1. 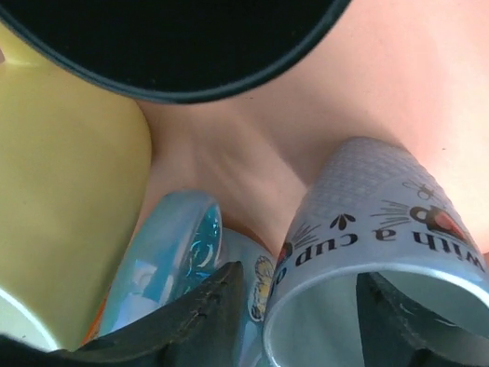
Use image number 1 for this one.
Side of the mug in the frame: right.
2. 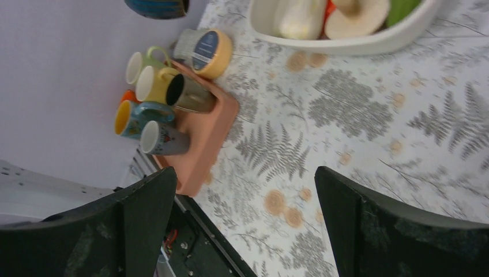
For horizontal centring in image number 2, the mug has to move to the right.
